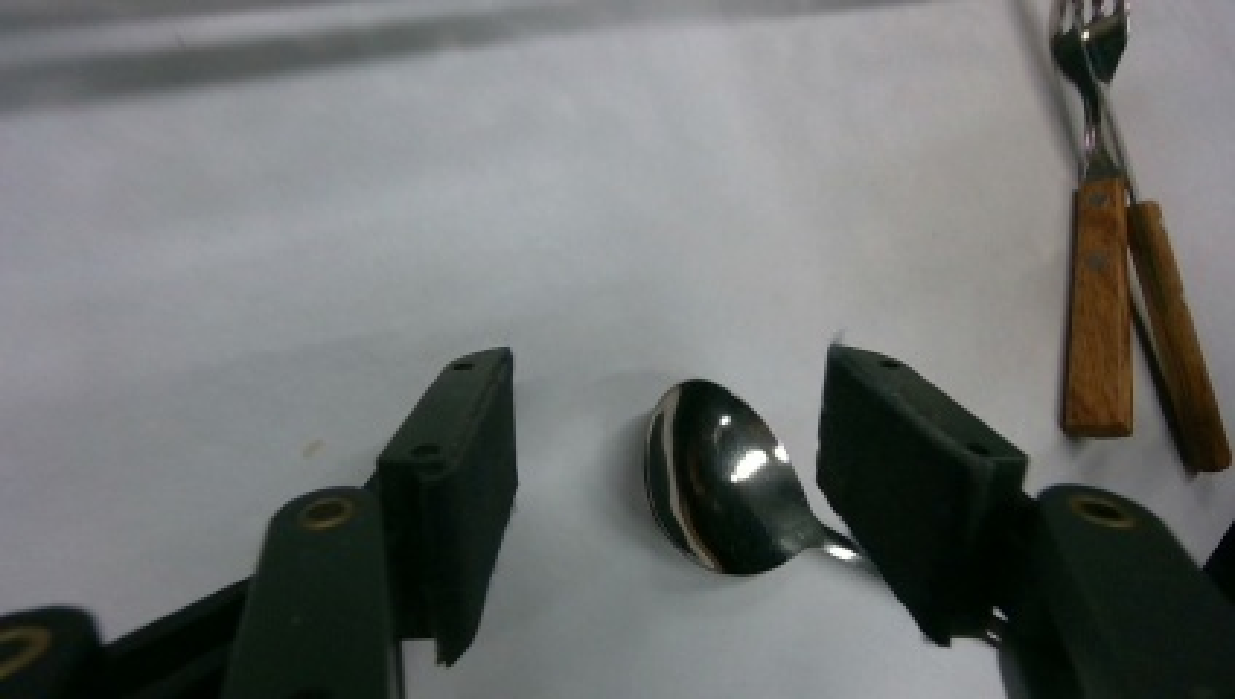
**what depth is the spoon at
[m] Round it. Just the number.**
0.12

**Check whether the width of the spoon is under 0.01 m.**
No

